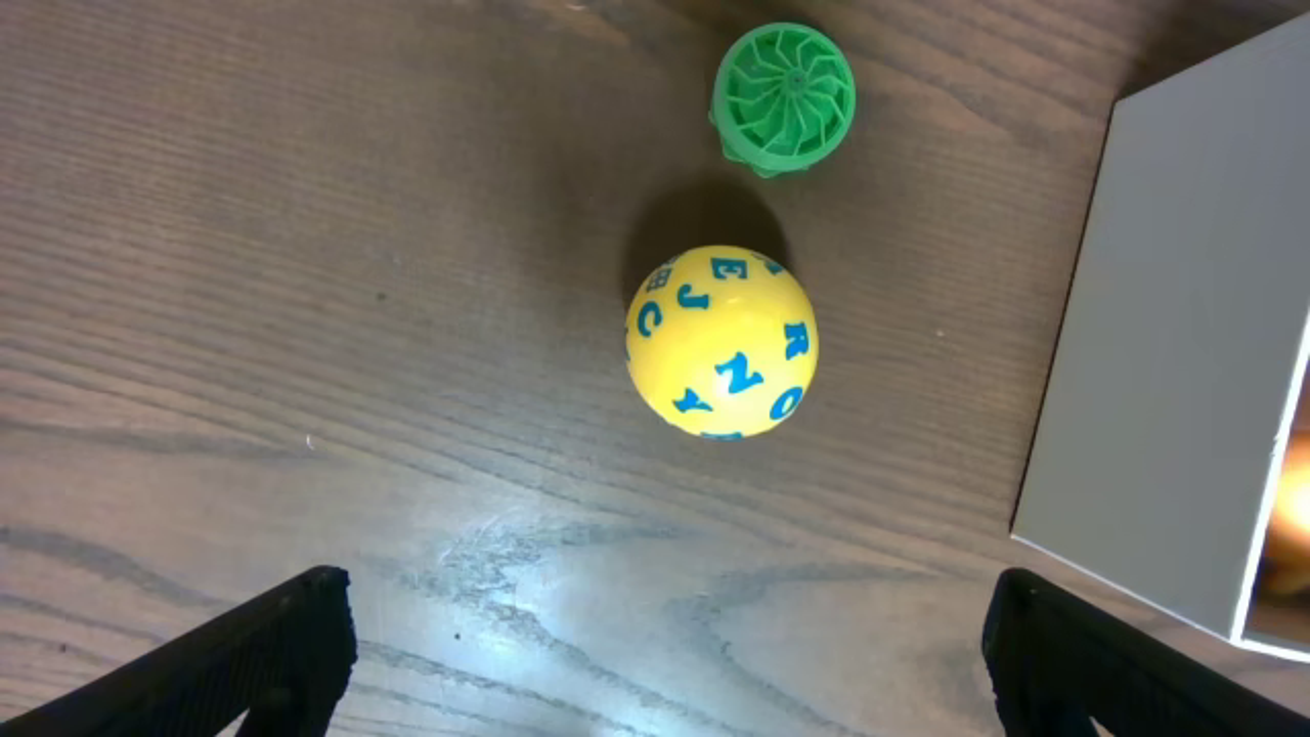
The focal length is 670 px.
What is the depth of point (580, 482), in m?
0.262
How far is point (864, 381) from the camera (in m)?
0.269
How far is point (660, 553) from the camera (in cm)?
26.6
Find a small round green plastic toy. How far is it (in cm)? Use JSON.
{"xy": [784, 84], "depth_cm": 23.6}
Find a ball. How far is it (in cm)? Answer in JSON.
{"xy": [721, 314], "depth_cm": 20.0}
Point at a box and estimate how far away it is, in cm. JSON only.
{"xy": [1153, 473], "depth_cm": 21.1}
